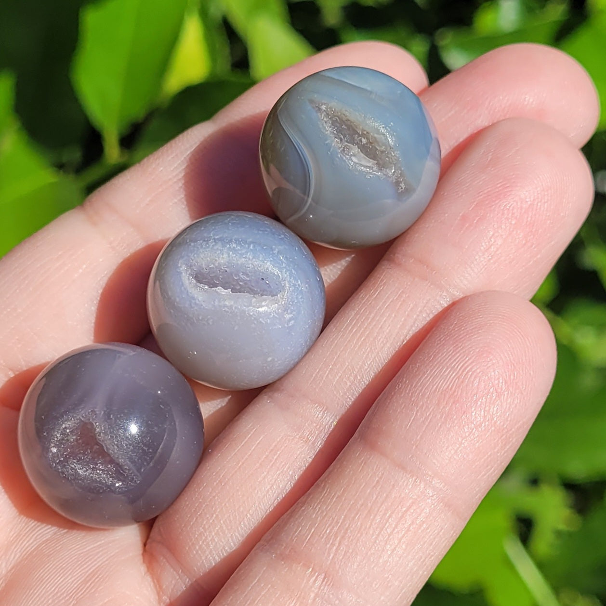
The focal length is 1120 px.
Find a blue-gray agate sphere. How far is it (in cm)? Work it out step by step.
Location: (111, 434)
Edge pixels: (27, 472), (194, 396)
Size in pixels = sqrt((194 - 27)**2 + (472 - 396)**2) = 183 px
Physical size ~ 2.1 cm
Distance from the camera = focal length * physical size / size in pixels = 1120 * 2.1 / 183 = 12.9 cm
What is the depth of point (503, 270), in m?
0.14
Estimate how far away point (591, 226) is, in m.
0.17
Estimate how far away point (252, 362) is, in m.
0.13
